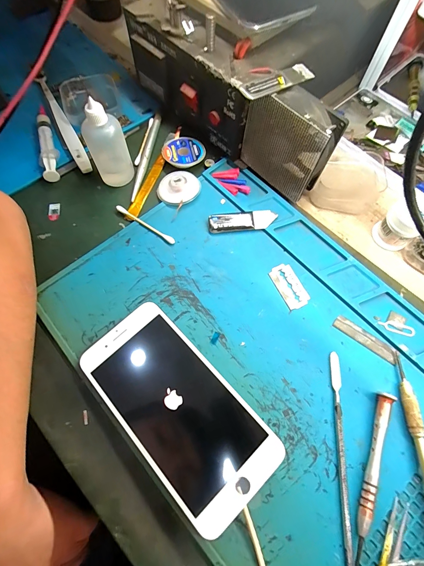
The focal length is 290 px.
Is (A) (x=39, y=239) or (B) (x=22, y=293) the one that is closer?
(B) (x=22, y=293)

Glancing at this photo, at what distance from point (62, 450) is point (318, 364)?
0.207 meters

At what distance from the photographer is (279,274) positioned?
0.871 ft

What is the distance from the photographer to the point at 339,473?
207mm

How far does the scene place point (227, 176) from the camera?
30.6cm

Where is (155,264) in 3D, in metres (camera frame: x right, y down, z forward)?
(-0.053, -0.017, 0.270)

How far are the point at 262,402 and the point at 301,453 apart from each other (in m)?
0.044

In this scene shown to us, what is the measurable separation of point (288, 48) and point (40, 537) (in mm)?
441

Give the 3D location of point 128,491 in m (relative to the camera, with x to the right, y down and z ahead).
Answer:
(-0.059, 0.148, 0.204)

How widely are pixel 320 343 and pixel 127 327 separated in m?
0.162

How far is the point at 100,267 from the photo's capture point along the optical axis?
0.876 feet

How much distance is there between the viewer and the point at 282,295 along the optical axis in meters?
0.260

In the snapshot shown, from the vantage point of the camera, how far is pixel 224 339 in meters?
0.244

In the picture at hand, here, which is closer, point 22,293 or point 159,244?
point 22,293

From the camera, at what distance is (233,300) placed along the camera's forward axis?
0.258 meters

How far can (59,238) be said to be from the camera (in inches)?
11.11

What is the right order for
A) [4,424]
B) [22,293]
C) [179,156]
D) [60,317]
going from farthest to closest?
[179,156]
[60,317]
[22,293]
[4,424]

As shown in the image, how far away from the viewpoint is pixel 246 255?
0.900 feet

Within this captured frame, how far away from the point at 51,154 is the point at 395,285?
0.362 metres

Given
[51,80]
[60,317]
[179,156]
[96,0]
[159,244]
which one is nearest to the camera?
[60,317]

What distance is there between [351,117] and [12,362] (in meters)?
0.420

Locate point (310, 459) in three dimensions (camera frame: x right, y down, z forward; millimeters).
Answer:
(72, 130, 211)
